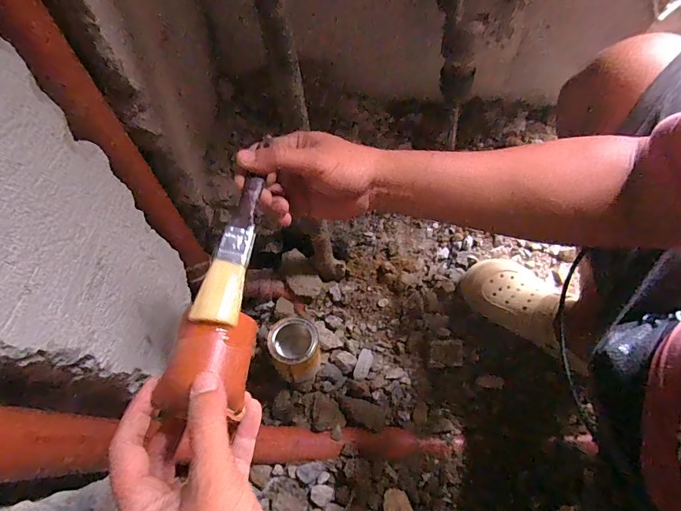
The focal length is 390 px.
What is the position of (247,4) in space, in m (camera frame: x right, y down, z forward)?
(-0.141, -0.378, 0.590)

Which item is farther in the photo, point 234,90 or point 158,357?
point 234,90

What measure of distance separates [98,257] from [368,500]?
20.10 inches

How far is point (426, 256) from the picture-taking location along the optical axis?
2.585ft

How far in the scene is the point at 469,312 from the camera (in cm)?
71.1

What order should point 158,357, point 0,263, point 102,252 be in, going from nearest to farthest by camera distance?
point 0,263 → point 102,252 → point 158,357

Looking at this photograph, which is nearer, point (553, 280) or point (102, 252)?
point (102, 252)

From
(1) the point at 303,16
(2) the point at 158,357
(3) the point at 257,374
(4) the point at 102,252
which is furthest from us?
(3) the point at 257,374

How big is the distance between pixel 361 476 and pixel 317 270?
0.37m

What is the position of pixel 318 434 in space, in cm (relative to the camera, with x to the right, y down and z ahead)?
(-3.7, 29.4, 64.1)

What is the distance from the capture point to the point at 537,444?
65.0cm

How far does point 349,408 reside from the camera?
673 millimetres

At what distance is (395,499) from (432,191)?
49.3cm

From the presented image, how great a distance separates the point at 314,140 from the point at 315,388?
0.49 m

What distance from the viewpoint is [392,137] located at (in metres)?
0.77

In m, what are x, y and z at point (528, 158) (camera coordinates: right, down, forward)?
(0.173, -0.089, 0.360)

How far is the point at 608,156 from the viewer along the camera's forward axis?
0.34 m

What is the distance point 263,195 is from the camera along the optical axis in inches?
13.33

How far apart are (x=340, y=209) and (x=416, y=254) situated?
1.403 ft

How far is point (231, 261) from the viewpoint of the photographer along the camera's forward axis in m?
0.29

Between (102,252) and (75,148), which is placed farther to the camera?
(102,252)

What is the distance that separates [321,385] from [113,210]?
463mm

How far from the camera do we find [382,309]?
0.75 metres
